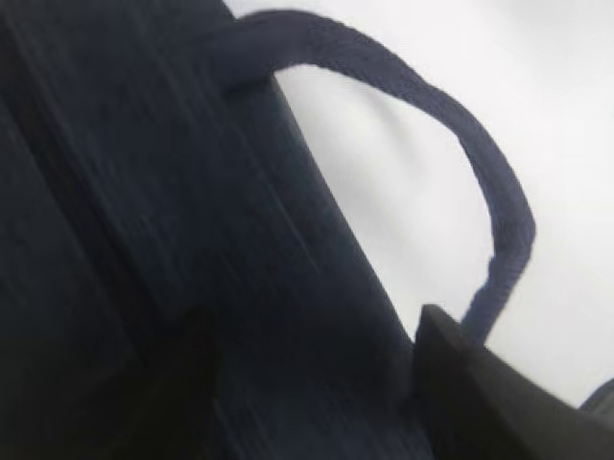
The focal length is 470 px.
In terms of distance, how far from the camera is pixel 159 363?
0.289 feet

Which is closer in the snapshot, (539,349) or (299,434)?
(299,434)

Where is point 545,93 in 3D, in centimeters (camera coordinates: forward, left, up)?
(33.3, -16.6, 8.5)

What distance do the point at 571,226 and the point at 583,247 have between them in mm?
19

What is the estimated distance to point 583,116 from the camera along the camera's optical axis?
34.1 cm

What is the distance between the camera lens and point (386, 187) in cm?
30.3

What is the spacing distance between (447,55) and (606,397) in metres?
0.28

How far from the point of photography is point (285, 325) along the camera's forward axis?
4.86 inches

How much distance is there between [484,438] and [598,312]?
33.2cm

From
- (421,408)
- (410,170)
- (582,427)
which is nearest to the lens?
(582,427)

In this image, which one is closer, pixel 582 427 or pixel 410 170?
pixel 582 427

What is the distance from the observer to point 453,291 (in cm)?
31.9

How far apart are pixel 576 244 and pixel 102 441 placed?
35.6 cm

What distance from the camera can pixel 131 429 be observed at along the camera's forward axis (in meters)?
0.07

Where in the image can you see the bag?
[191, 191]

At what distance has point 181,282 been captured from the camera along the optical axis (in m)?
0.12

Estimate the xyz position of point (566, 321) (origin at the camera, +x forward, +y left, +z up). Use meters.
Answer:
(0.343, -0.186, -0.077)

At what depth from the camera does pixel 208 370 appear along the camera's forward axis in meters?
0.11
